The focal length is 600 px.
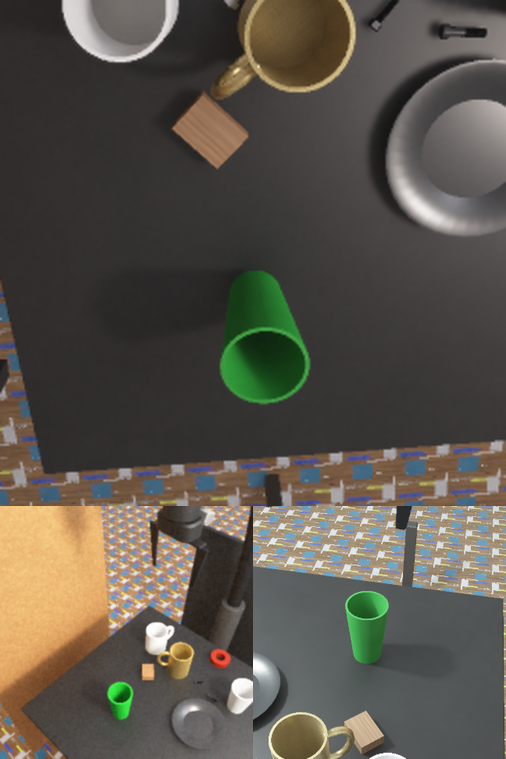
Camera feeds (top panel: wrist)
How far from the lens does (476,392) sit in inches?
24.64

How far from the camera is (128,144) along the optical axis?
1.624 ft

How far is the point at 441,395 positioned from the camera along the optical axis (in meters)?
0.62

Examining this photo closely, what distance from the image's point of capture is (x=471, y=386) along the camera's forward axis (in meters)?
0.62

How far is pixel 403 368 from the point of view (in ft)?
2.00

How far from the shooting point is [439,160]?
0.52 metres

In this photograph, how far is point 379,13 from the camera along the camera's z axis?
1.521ft
